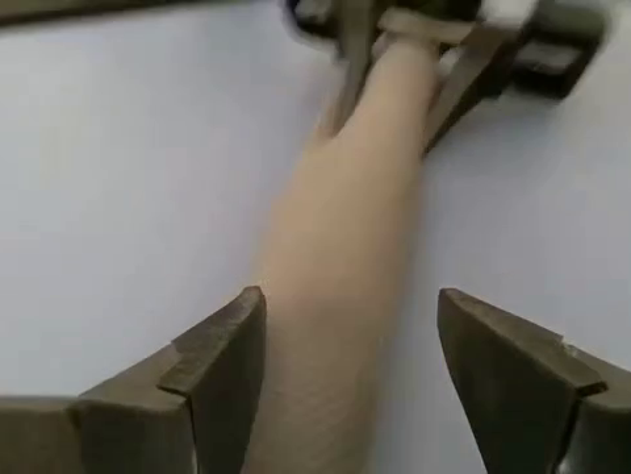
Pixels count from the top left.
Which one is closer to the lens, the surface at [8, 381] or the surface at [79, 248], in this image?
the surface at [8, 381]
Estimate the camera's range to the surface at [220, 344].
74 mm
Which is the more faraway one, the surface at [241, 217] or the roll near [345, 263]?
the surface at [241, 217]
